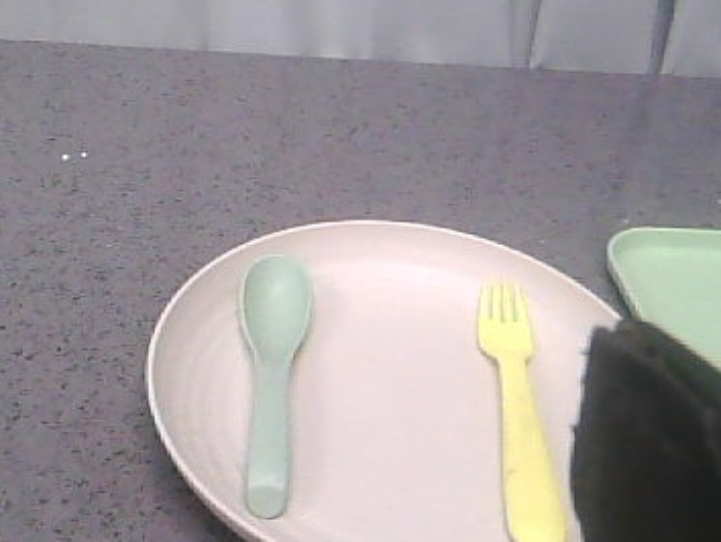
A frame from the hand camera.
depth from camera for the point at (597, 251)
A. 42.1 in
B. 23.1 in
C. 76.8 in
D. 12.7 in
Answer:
B
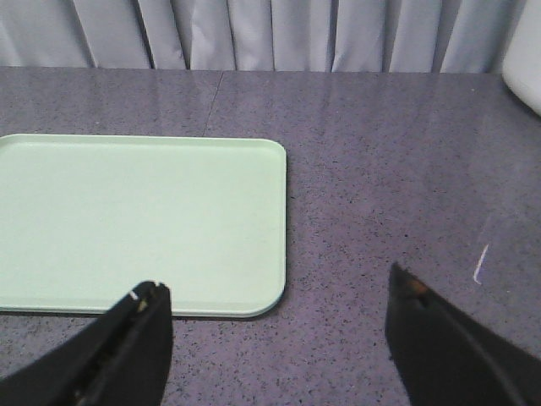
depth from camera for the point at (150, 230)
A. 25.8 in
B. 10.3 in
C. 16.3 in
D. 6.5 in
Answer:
C
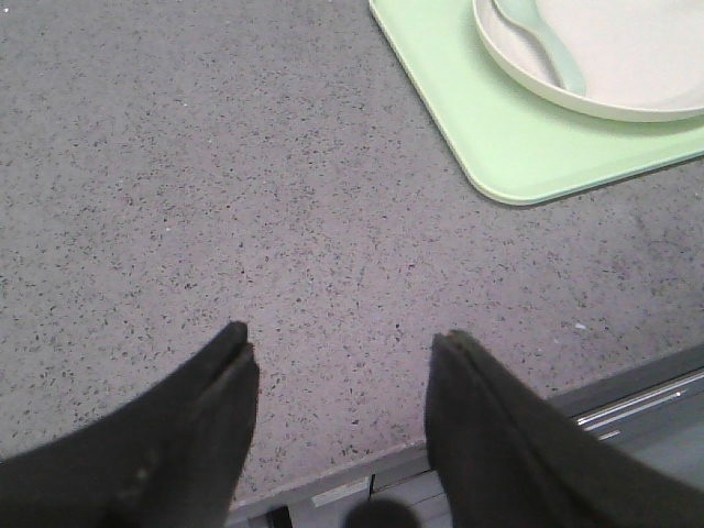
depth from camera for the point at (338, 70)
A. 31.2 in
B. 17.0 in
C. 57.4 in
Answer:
B
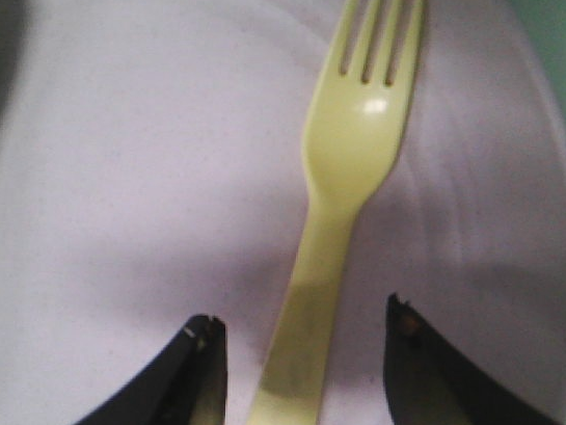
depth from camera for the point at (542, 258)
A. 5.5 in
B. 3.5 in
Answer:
A
